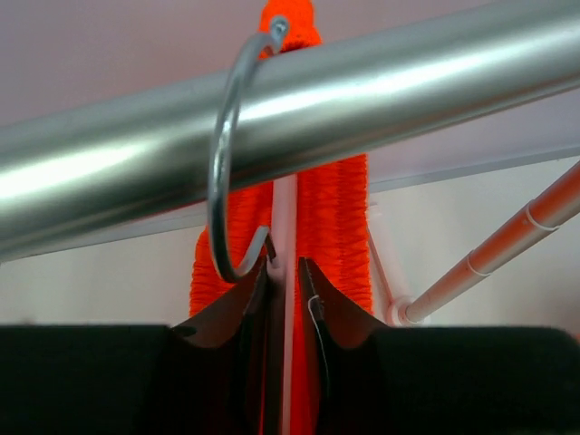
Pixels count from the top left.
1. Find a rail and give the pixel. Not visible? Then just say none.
408,100
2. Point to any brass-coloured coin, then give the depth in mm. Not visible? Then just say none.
none
